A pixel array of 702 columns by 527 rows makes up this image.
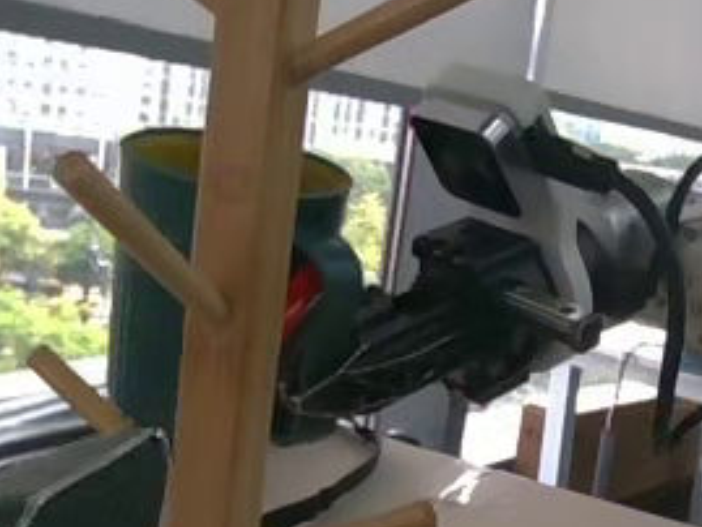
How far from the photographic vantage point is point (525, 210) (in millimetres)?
360

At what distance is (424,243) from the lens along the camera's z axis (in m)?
0.378

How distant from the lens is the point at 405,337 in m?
0.369

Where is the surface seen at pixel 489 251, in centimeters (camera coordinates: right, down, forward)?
(5.0, -0.3, 36.7)

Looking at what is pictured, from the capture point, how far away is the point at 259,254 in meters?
0.287

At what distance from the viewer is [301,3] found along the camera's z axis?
284mm

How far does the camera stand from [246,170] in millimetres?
285

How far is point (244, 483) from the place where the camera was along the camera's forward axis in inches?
11.69

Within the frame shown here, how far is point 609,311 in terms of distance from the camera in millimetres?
378

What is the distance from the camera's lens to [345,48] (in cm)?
28.4
